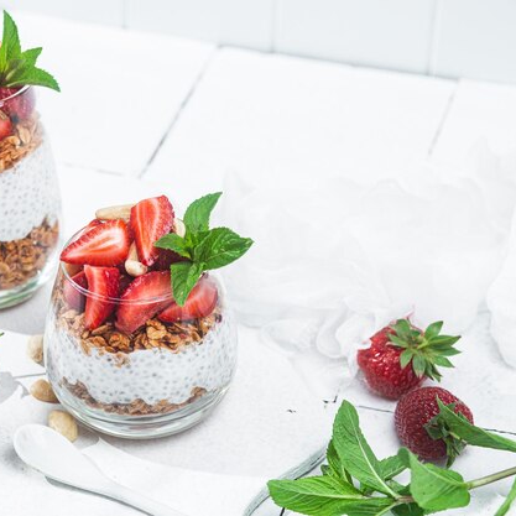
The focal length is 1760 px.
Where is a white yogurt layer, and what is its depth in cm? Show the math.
Pixel: (144, 368)
Endpoints: (47, 368), (233, 368)
Size in the image = 233 - 47 = 186 px
Physical size ~ 8.3 cm
Depth = focal length * physical size / size in the image = 1760 * 8.3 / 186 = 78.5 cm
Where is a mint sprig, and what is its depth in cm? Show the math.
Pixel: (201, 246)
Endpoints: (176, 302), (220, 192)
Size in the image = sqrt((220 - 176)**2 + (302 - 192)**2) = 118 px
Physical size ~ 5.2 cm
Depth = focal length * physical size / size in the image = 1760 * 5.2 / 118 = 77.6 cm
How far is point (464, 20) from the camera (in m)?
1.085
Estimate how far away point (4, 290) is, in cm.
88.7
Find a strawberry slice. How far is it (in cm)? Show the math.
Pixel: (100, 245)
Endpoints: (61, 259), (129, 235)
Size in the image = sqrt((129 - 61)**2 + (259 - 235)**2) = 72 px
Physical size ~ 3.2 cm
Depth = focal length * physical size / size in the image = 1760 * 3.2 / 72 = 78.2 cm
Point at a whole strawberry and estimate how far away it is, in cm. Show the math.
Pixel: (405, 358)
Endpoints: (364, 374), (459, 337)
Size in the image = sqrt((459 - 364)**2 + (374 - 337)**2) = 102 px
Physical size ~ 4.9 cm
Depth = focal length * physical size / size in the image = 1760 * 4.9 / 102 = 84.5 cm
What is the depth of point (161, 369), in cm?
78.5
